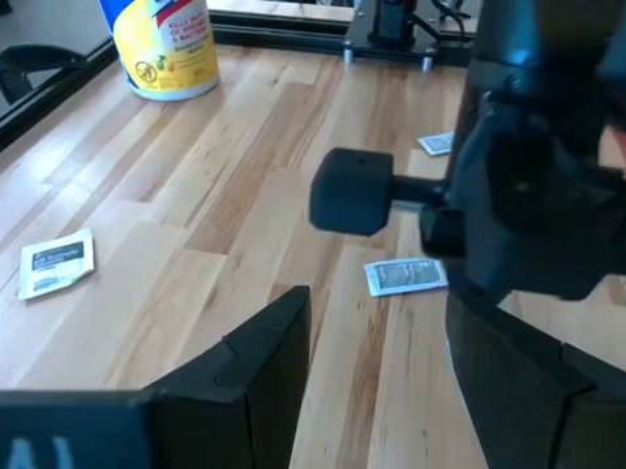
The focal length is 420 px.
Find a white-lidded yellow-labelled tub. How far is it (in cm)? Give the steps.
Location: (161, 30)
Edge pixels: (118, 53), (212, 39)
Apparent size = sqrt((212 - 118)**2 + (53 - 39)**2) = 95 px
Actual size ~ 10.2 cm
Distance = focal length * actual size / apparent size = 420 * 10.2 / 95 = 45.1 cm
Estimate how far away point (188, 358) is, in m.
0.274
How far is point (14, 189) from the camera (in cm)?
38.2
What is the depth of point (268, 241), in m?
0.346
